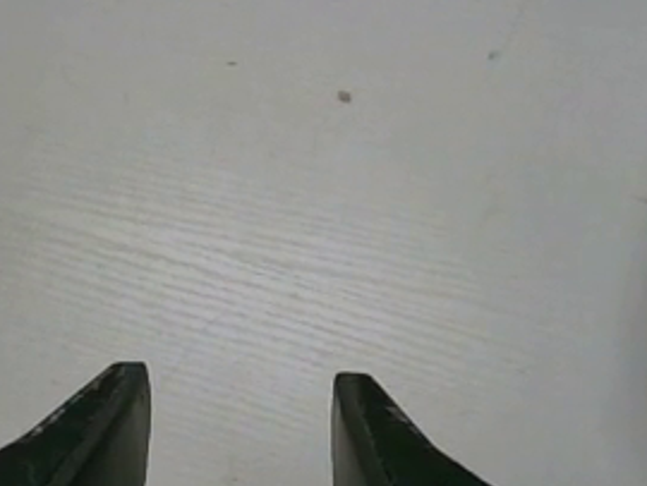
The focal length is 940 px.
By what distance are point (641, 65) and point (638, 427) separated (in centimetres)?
16.9

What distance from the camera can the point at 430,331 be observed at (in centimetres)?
41.3

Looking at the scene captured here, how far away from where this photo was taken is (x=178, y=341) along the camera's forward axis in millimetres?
408

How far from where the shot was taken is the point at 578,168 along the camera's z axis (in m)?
0.44

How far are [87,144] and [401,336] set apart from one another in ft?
0.55

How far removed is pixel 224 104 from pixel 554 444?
0.21 metres

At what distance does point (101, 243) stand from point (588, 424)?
22.7 centimetres

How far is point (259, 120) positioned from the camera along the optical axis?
1.436 ft

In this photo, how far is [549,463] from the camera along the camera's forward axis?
0.40 m

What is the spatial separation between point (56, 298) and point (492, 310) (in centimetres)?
19.3

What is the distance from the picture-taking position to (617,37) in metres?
0.45

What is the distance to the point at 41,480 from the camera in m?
0.09

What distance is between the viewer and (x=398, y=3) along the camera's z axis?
0.46 metres

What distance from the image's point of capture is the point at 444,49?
0.45 meters

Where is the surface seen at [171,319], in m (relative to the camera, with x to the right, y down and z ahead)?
(-0.067, 0.034, 0.411)

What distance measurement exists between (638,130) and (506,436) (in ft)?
0.51

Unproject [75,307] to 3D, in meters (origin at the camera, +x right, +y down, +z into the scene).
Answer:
(-0.110, 0.029, 0.411)

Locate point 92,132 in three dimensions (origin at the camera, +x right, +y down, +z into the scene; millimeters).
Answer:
(-107, -51, 434)
